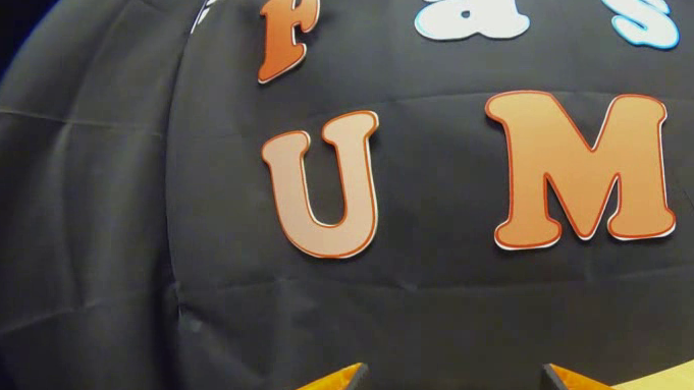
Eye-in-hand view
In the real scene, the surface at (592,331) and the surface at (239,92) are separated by 97.0cm, point to point.
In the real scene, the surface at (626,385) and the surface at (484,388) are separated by 31.6cm, point to point.
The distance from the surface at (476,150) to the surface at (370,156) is 19.5cm.
